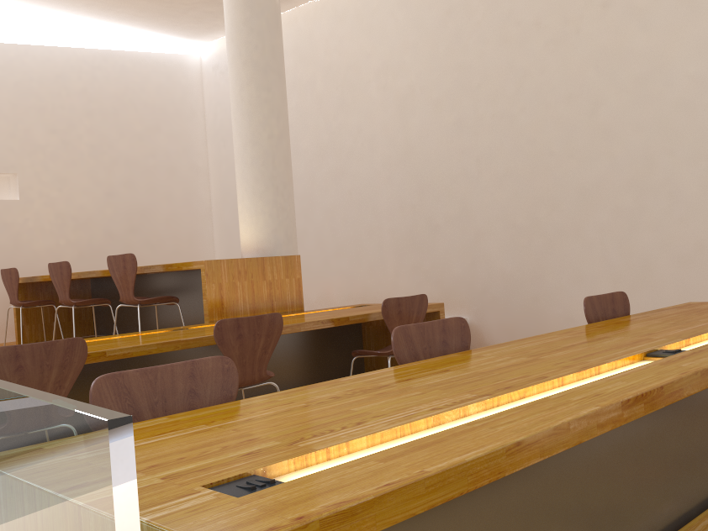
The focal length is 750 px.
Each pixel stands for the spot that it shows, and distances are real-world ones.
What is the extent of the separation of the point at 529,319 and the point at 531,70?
6.31 feet

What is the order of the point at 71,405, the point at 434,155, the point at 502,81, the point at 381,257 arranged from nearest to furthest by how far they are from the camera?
the point at 71,405 < the point at 502,81 < the point at 434,155 < the point at 381,257

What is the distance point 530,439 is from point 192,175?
26.0 ft

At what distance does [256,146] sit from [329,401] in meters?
4.03

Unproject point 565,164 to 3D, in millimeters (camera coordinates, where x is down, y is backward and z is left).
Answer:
(-752, -5545, -1570)

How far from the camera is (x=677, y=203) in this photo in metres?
4.98

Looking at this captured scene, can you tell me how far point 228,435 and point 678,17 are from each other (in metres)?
4.68

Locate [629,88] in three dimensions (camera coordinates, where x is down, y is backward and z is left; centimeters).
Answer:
(-122, -517, -190)

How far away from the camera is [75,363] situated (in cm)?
284

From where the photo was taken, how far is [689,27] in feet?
15.9

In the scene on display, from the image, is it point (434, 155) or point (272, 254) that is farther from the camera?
point (434, 155)

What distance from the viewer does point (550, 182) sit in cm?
564

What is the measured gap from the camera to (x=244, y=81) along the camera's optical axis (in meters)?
5.45

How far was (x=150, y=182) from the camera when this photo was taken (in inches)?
328

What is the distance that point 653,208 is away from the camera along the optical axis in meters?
5.09

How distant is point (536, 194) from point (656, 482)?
4.37 m

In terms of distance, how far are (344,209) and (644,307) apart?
10.1ft

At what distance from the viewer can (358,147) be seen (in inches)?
278

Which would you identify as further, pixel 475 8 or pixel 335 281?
pixel 335 281

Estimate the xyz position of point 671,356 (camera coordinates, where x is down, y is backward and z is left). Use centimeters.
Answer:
(24, -193, -82)

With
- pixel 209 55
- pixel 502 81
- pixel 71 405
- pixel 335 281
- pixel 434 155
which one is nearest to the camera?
pixel 71 405

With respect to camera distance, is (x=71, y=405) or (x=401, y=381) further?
(x=401, y=381)

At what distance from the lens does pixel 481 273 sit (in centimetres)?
614
